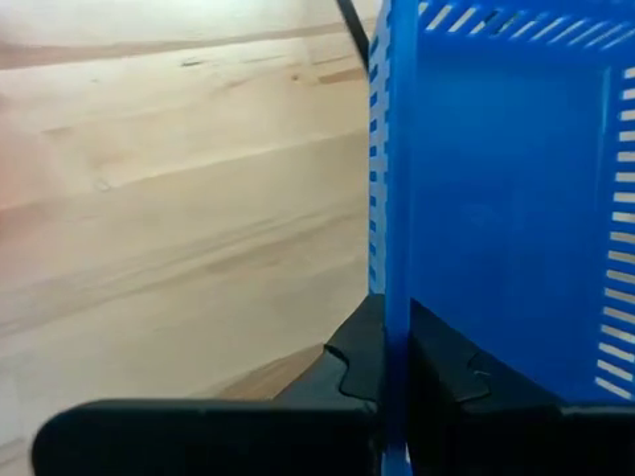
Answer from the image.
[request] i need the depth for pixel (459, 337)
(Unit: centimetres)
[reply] 7.8 cm
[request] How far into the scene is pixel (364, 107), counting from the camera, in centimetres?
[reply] 33.6 cm
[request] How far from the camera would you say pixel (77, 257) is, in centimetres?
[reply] 26.2 cm
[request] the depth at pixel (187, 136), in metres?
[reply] 0.296 m
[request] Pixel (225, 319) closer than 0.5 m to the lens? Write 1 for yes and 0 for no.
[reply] 1
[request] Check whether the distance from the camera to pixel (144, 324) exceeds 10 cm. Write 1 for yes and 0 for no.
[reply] 1
